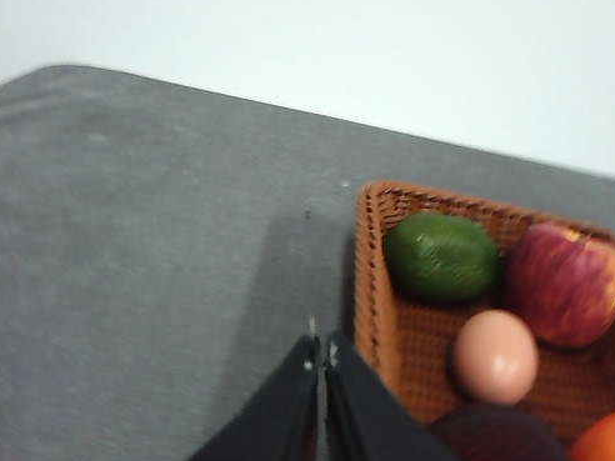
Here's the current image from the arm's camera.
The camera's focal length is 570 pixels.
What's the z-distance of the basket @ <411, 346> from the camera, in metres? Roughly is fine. about 0.34 metres
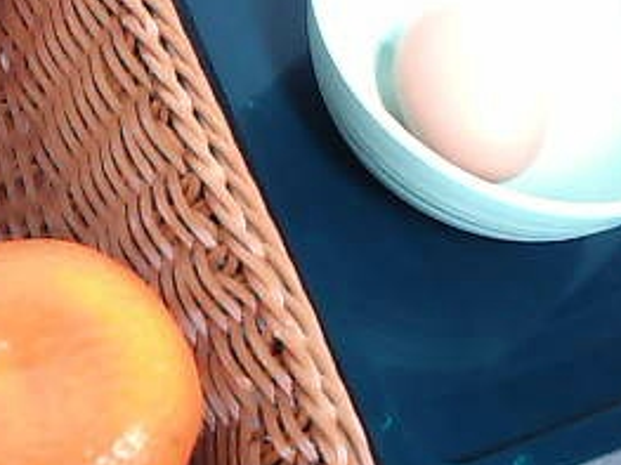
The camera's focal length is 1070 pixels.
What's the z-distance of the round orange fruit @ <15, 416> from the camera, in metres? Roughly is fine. about 0.21 metres
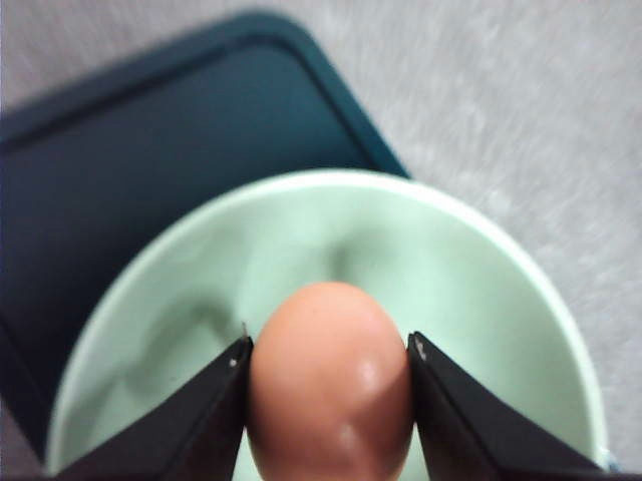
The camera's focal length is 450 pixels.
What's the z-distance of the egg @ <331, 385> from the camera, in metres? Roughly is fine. about 0.10 metres
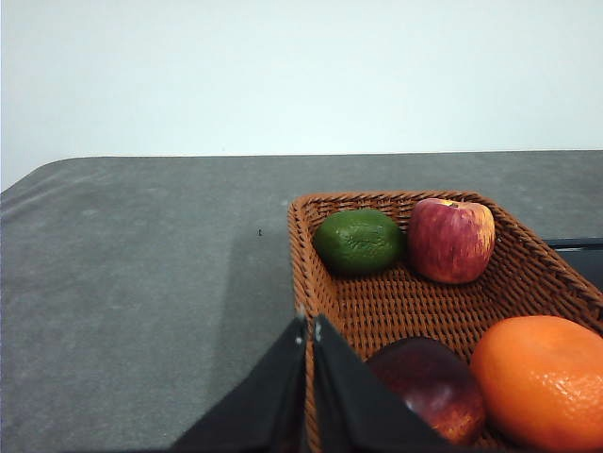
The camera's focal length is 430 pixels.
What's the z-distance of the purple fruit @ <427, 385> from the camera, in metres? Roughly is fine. about 0.20 metres
